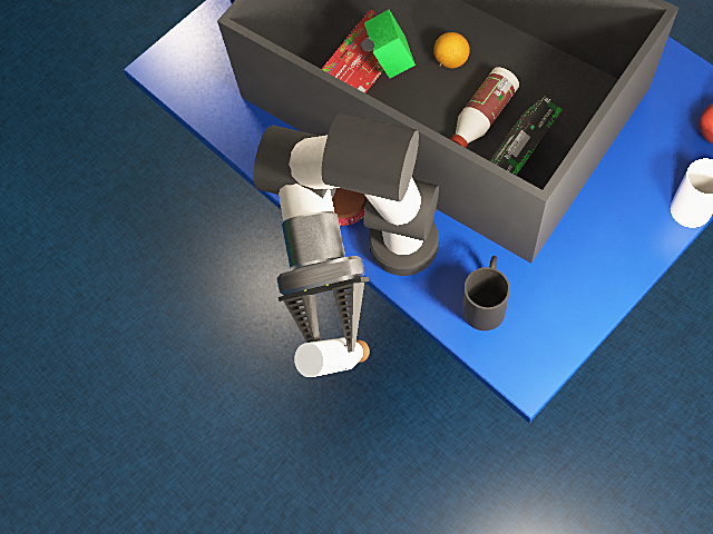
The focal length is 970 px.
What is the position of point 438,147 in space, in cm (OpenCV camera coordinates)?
(12.2, -17.8, 144.5)

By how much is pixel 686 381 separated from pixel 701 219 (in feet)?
2.95

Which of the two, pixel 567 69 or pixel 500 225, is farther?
pixel 567 69

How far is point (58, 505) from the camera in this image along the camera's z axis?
2340 mm

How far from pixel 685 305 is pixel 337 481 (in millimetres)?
970

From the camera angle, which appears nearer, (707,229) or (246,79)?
(246,79)

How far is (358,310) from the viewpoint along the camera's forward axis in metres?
1.24

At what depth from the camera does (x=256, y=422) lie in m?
2.39

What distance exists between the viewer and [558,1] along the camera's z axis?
163.6 cm

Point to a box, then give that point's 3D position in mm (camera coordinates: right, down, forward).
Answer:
[526,135], at (275, -214, 1576)

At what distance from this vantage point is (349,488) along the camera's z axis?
2308mm

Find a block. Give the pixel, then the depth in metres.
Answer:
(389, 43), 1.605 metres

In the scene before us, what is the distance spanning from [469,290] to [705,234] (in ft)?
3.98

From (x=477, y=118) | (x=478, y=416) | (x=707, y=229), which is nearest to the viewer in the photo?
(x=477, y=118)

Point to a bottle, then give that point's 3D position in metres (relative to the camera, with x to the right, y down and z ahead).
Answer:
(485, 106), at (0.217, -0.272, 1.643)

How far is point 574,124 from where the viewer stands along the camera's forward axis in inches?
66.08

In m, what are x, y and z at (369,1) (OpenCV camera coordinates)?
(0.024, -0.495, 1.813)

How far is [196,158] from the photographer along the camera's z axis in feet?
8.86

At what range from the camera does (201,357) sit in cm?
246.5

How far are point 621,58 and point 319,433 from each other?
117.3 cm
